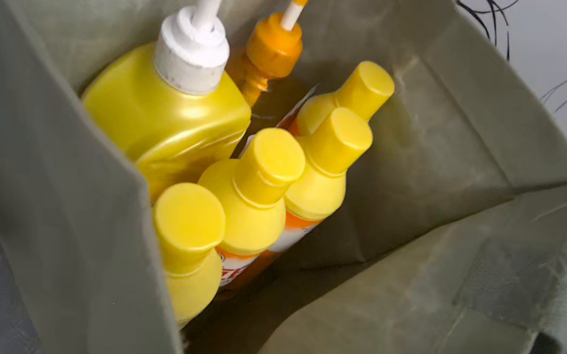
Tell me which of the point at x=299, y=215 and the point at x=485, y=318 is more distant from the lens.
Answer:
The point at x=299, y=215.
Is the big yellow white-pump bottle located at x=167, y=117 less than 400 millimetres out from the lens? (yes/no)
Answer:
Yes.
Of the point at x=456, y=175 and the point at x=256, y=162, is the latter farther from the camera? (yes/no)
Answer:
No.
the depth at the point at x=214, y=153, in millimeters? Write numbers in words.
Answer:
Two hundred six millimetres.
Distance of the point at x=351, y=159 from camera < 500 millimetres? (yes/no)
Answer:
Yes.
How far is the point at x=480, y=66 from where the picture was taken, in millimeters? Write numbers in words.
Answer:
Two hundred fifteen millimetres.
